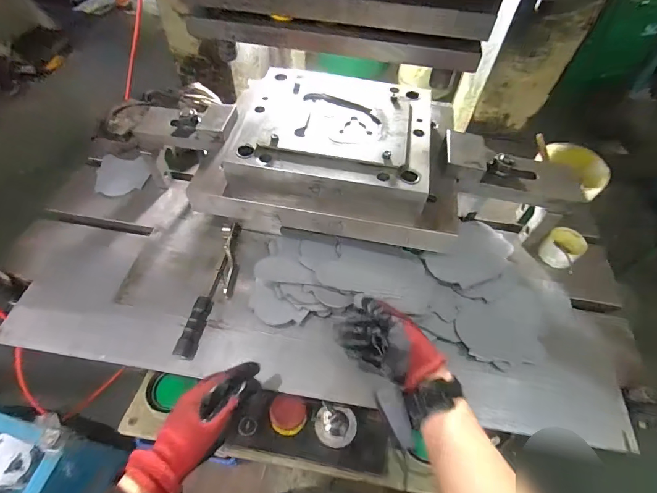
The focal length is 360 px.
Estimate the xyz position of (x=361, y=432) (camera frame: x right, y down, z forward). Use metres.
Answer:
(0.055, 0.308, 0.590)

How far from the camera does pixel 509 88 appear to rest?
83.5cm

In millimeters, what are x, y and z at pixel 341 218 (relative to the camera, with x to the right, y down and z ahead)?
(22, -46, 579)

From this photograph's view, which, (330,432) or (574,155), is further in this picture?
(574,155)

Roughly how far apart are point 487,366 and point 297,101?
0.56 metres

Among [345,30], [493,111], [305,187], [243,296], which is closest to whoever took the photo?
[345,30]

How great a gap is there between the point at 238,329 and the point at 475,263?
44.2 centimetres

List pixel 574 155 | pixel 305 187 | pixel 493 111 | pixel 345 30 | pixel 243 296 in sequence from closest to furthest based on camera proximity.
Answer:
pixel 345 30 < pixel 305 187 < pixel 243 296 < pixel 574 155 < pixel 493 111

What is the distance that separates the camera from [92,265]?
0.66m

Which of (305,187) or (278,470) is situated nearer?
(305,187)

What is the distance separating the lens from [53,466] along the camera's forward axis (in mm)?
908

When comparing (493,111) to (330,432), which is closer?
(330,432)

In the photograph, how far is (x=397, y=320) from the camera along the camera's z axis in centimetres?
46.1

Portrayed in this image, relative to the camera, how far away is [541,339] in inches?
23.44

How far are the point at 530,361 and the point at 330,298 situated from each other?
34.1cm

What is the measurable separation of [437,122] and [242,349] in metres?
0.57

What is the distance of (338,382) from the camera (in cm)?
59.8

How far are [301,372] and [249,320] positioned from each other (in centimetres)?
12.2

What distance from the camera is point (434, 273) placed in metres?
0.65

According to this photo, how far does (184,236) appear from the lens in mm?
706

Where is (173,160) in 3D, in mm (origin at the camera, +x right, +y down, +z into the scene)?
(-347, -191, 796)

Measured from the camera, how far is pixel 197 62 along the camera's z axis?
93.1 cm

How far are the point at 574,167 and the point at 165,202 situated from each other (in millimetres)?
860
